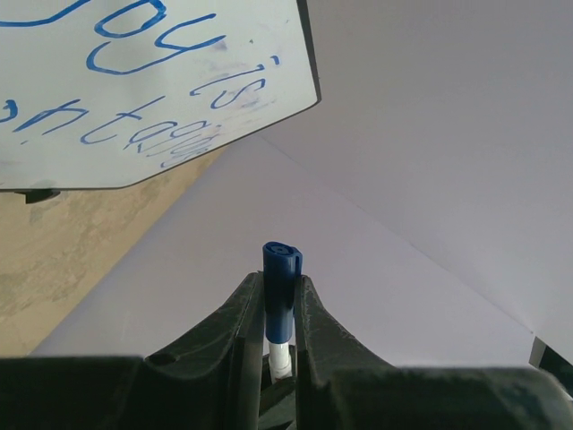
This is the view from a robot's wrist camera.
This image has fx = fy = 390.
Which is farther out, the surface at (455, 99) or the surface at (243, 150)?
=> The surface at (243, 150)
What's the camera's distance to the surface at (298, 219), in cm? Round it. Say it as you would aloud.
=> Ninety-four centimetres
What's the camera-distance offset of the surface at (235, 232) beyond the surface at (531, 134), in cm? Round it. Say it as you would aloud.
=> Thirty-five centimetres
Estimate the distance from the camera to the surface at (187, 64). In cm, please. Round it. Say it as you would aloud.
=> Twenty-four centimetres
